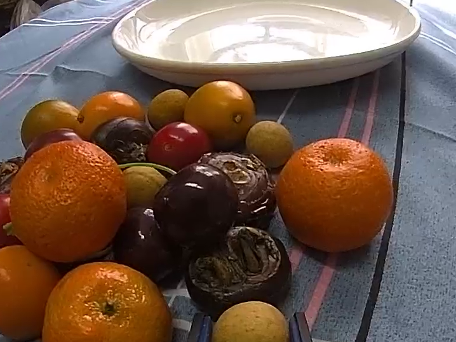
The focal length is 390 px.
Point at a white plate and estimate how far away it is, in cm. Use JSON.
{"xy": [260, 32], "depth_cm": 32.0}
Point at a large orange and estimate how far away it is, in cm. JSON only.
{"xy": [108, 316], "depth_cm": 10.7}
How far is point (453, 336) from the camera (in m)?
0.121
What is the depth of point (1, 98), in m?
0.300
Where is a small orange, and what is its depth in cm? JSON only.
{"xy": [13, 282], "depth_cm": 11.5}
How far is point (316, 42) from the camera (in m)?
0.294
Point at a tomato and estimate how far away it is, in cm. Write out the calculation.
Position in the image: (179, 144)
Opposite edges: (147, 158), (205, 132)
Apparent span = √((205 - 147)² + (158 - 132)²) = 64 px
Real span ≈ 2.9 cm
Depth = focal length × real span / apparent span = 390 × 2.9 / 64 = 17.7 cm
